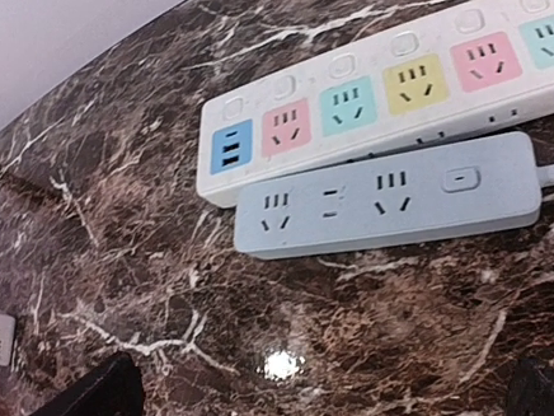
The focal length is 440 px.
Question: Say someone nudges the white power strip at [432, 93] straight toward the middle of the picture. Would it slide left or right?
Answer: Left.

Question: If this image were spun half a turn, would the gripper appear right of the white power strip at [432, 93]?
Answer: Yes.

